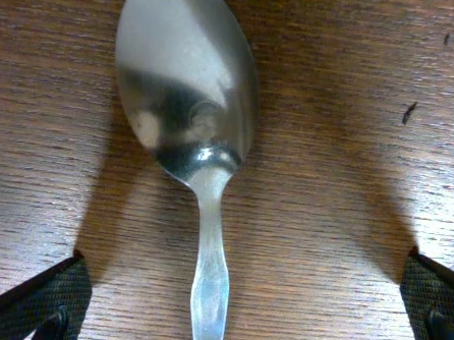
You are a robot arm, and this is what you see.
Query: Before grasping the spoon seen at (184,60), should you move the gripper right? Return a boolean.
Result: false
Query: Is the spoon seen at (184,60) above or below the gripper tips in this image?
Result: above
